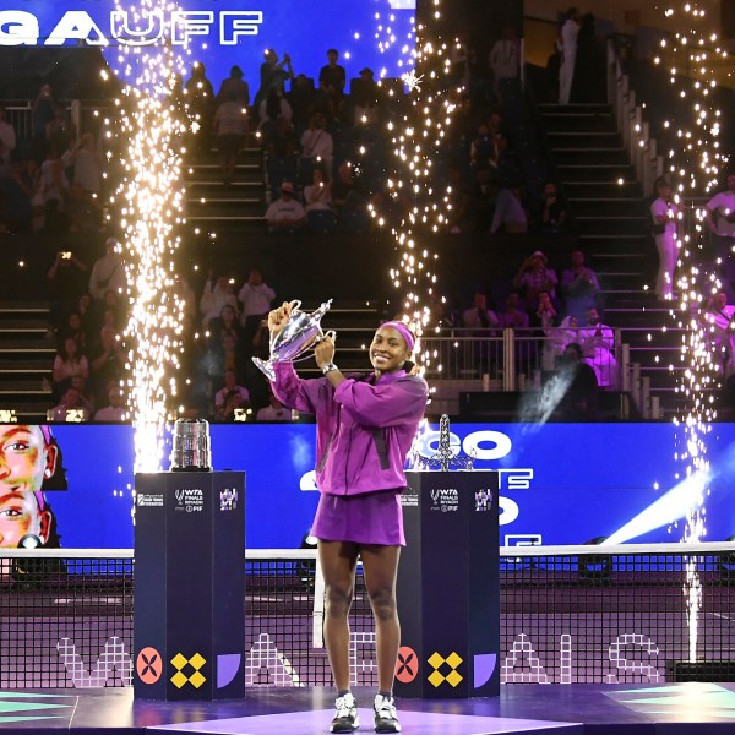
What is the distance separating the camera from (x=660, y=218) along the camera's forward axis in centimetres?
2100

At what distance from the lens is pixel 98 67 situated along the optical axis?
2341 centimetres

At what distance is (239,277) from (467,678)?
12.1 metres

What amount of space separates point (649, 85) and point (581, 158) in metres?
1.49

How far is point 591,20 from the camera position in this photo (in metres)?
24.3

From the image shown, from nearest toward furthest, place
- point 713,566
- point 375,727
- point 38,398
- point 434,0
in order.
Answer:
point 375,727 → point 713,566 → point 38,398 → point 434,0

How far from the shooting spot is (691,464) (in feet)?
54.1

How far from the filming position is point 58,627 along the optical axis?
39.8ft

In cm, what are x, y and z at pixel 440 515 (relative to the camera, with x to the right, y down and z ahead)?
(36, 74, 908)

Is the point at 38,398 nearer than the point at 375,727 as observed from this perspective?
No

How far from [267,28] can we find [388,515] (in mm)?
16389

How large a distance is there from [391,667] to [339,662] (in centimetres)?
23

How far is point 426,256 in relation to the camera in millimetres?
20859

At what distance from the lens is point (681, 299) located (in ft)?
66.8

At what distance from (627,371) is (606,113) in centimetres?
725

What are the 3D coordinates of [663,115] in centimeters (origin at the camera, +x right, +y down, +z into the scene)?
(383, -326, 2355)

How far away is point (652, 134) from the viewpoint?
23469 millimetres

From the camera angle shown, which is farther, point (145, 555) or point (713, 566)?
point (713, 566)

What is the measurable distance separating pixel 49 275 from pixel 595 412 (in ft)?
22.2

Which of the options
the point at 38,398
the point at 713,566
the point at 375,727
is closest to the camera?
the point at 375,727

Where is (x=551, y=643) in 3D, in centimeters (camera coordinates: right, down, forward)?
(125, 187, 1228)

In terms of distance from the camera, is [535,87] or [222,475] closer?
[222,475]

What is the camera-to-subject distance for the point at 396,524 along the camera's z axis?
26.7ft
